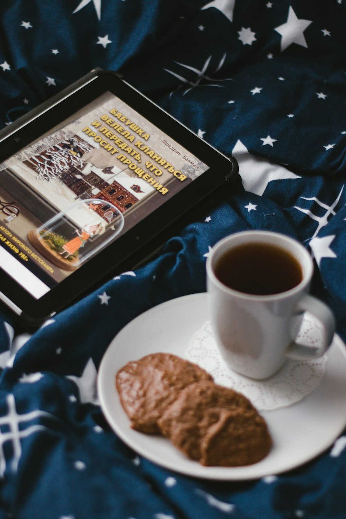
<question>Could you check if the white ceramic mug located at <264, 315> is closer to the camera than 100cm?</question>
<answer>yes</answer>
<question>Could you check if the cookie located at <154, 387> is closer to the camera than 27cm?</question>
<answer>no</answer>
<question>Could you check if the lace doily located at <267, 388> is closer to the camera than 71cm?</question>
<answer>yes</answer>
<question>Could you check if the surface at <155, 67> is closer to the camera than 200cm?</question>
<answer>yes</answer>
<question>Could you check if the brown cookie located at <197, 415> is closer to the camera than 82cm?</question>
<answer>yes</answer>
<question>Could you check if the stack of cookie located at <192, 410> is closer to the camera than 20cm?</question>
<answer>no</answer>
